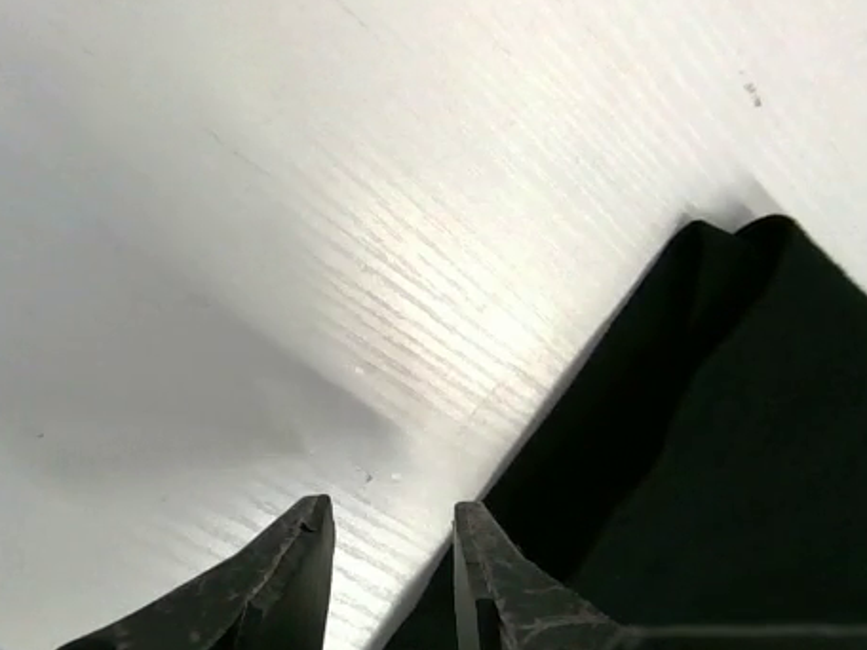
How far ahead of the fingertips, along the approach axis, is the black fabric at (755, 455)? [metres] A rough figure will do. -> 0.03 m
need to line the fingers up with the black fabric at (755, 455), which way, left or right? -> Right
